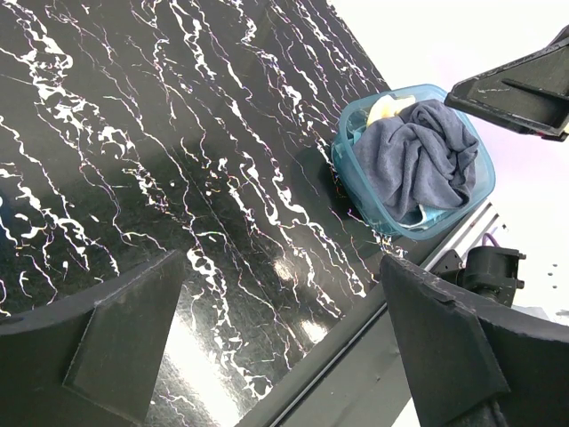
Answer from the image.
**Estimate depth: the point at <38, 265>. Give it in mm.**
360 mm.

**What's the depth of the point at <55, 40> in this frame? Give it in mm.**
447 mm.

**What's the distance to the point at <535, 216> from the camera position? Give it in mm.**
739 mm.

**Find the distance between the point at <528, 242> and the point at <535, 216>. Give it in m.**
0.070 m.

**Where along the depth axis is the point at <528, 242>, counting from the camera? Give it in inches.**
30.6 in.

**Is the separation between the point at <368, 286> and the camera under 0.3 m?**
No.

